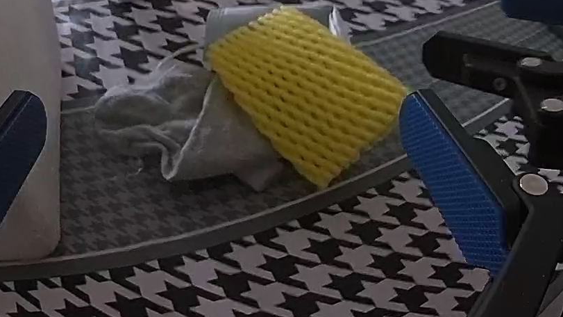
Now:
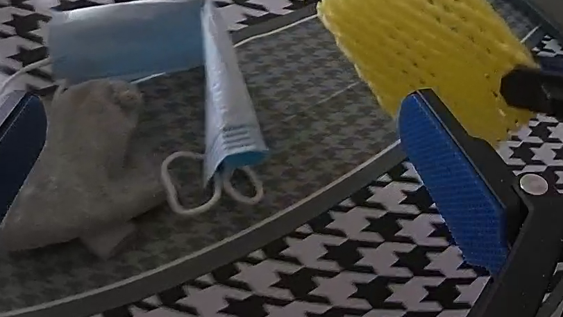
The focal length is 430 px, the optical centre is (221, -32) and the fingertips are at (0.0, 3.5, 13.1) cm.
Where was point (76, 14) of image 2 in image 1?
[231, 10]
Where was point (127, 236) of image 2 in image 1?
[276, 173]
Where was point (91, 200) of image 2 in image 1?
[255, 140]
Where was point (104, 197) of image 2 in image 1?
[264, 139]
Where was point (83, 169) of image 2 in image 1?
[245, 120]
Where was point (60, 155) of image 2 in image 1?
[228, 109]
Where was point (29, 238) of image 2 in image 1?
[204, 167]
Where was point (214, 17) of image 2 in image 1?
[339, 23]
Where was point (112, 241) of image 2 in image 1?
[263, 177]
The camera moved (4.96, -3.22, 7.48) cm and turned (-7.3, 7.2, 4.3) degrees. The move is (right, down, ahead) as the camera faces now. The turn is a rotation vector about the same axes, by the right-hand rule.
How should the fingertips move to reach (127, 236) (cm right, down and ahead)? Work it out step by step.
Same point in image 1: (276, 173)
Lens distortion: too large to triangulate
Estimated depth ~ 15.4 cm
Right of the camera ~ -4.0 cm
Down from the camera ~ 11.4 cm
From the fingertips = (right, down, depth) - fingertips = (-4.0, 11.4, 15.4) - (0.0, 3.5, 13.1) = (-4.0, 7.9, 2.3) cm
Between the fingers? no
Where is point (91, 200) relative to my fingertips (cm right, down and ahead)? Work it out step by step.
Same point in image 1: (255, 140)
Lens distortion: too large to triangulate
Estimated depth ~ 15.2 cm
Right of the camera ~ -5.4 cm
Down from the camera ~ 9.5 cm
From the fingertips = (right, down, depth) - fingertips = (-5.4, 9.5, 15.2) - (0.0, 3.5, 13.1) = (-5.4, 6.0, 2.1) cm
Between the fingers? no
